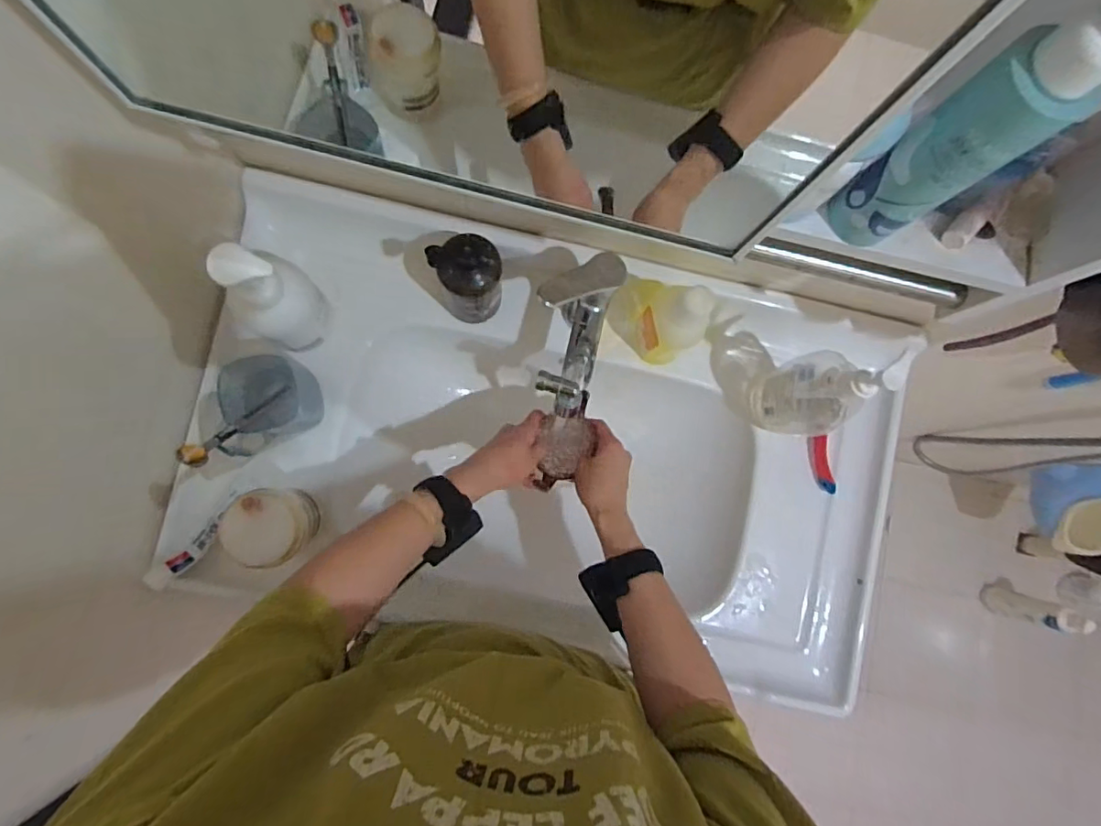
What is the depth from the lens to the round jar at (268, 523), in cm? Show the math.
Edges: (217, 525), (320, 525)
Real size across the view ≈ 10.3 cm
Size in the image = 320 − 217 = 103 px
Focal length ≈ 540 px
Depth = focal length × real size ÷ size in the image = 540 × 10.3 ÷ 103 = 54.0 cm
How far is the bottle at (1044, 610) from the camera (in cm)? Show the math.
Edges: (981, 588), (1091, 633)
Real size across the view ≈ 28.8 cm
Size in the image = √((1091 − 981)² + (633 − 588)²) = 119 px
Depth = focal length × real size ÷ size in the image = 540 × 28.8 ÷ 119 = 130.7 cm
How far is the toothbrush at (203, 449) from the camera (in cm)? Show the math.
Edges: (176, 457), (289, 389)
Real size across the view ≈ 13.1 cm
Size in the image = √((289 − 176)² + (457 − 389)²) = 132 px
Depth = focal length × real size ÷ size in the image = 540 × 13.1 ÷ 132 = 53.6 cm
